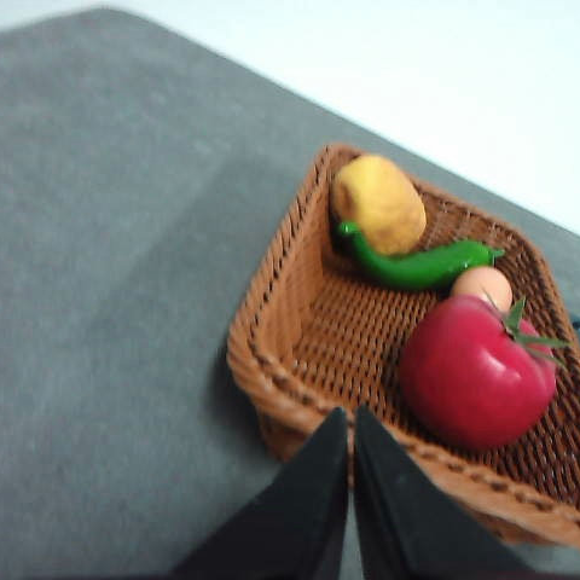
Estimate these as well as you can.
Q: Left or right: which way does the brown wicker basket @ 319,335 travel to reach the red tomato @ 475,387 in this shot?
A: right
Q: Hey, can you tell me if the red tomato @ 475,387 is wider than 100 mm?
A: no
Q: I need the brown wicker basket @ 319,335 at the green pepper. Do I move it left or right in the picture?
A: right
